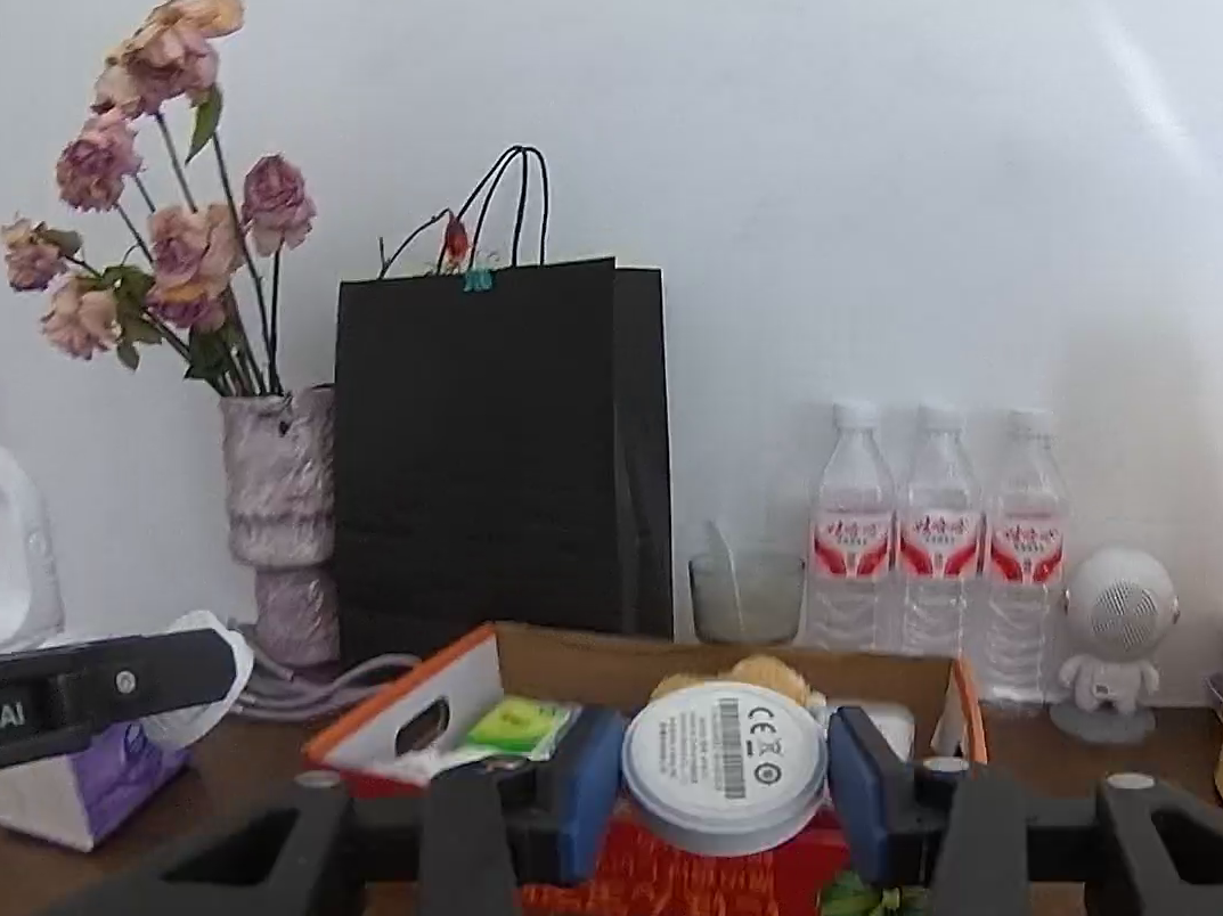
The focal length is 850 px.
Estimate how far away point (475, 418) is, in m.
0.57
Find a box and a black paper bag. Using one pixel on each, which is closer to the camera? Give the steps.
Box: at (744, 904), depth: about 33.2 cm
Black paper bag: at (504, 457), depth: about 57.2 cm
Depths: 33.2 < 57.2
Closer: box
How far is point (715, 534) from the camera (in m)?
0.66
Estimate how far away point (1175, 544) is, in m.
0.57
